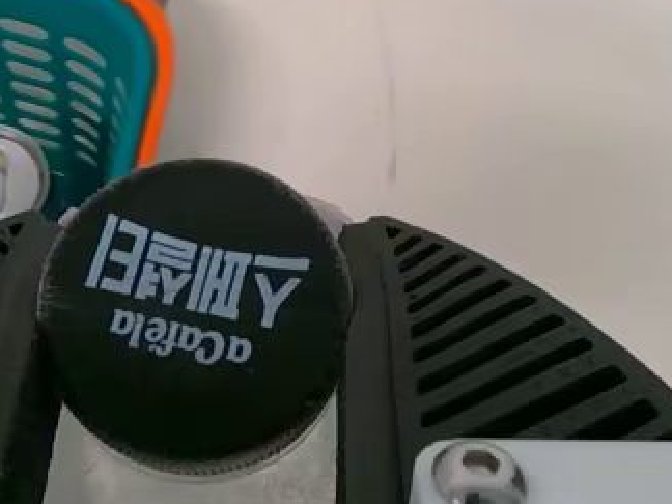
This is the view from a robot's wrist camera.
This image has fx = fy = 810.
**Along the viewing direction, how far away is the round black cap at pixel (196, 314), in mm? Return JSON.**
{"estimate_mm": 100}

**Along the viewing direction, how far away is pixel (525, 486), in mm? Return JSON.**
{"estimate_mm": 71}

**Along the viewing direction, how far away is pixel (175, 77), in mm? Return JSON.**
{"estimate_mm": 388}

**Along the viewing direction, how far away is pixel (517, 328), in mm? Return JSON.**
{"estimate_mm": 98}

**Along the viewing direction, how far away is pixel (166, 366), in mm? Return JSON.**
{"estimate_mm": 99}

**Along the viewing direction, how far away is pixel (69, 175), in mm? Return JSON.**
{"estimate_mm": 490}

